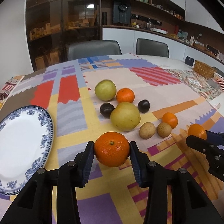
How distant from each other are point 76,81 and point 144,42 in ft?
2.772

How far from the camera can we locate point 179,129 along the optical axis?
18.9 cm

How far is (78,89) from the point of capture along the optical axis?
29.4cm

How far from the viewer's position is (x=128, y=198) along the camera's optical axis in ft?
0.338

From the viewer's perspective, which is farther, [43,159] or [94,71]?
[94,71]

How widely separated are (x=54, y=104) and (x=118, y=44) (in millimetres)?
675

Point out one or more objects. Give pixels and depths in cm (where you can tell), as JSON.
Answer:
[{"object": "mandarin", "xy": [111, 149], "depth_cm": 10.0}, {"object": "bare plate", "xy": [16, 148]}]

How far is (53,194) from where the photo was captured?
0.098 meters

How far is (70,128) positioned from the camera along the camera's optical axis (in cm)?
18.8

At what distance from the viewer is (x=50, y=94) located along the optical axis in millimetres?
279

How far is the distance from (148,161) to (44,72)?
1.896 ft

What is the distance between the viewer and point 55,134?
0.176 metres

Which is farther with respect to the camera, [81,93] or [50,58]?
[50,58]

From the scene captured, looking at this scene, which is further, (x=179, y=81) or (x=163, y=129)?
(x=179, y=81)

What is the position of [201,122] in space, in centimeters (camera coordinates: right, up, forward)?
(23.6, -2.4, 20.6)

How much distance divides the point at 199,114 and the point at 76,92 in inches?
14.15

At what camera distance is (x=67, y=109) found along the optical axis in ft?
0.743

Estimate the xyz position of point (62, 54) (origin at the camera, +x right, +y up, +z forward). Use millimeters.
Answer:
(-609, 718, 1062)
